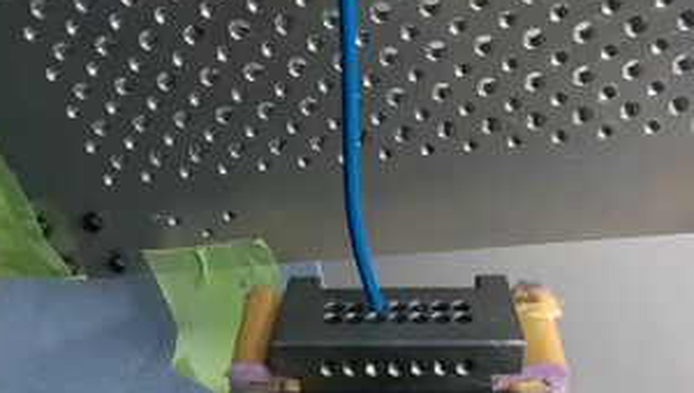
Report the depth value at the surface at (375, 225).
roughly 13.9 inches
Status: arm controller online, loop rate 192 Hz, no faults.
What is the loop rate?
192 Hz
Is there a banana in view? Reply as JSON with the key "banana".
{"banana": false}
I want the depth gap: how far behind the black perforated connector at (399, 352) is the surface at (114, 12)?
roughly 7.4 inches
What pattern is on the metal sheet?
It has rows of round holes in larger and smaller sizes.
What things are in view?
A metal sheet full of holes, a blue cable, a black block with holes, green tape, and two yellowish-brown pieces beside the block.
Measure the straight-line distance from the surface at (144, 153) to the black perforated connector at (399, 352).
roughly 10.3 inches
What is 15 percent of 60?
15 percent of 60 is 9.
